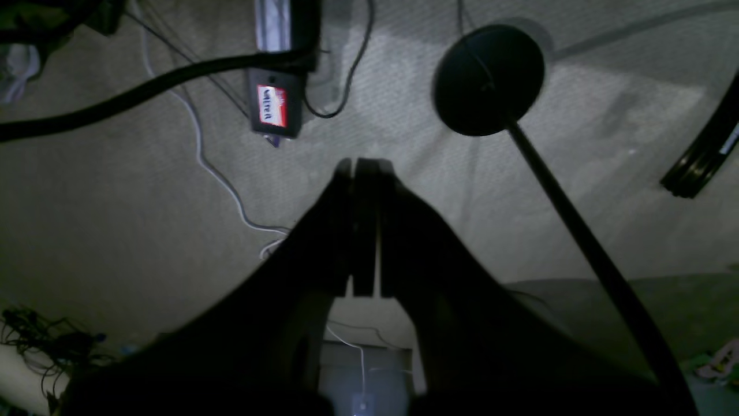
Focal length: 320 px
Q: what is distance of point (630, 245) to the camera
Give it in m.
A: The camera is 0.806 m from point (630, 245).
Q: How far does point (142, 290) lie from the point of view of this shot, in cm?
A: Roughly 105.9 cm from the viewpoint.
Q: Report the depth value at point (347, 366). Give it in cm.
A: About 110.1 cm.
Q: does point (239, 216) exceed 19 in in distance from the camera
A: yes
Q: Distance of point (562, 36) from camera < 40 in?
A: yes
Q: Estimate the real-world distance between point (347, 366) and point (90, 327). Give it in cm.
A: Looks like 102.7 cm.
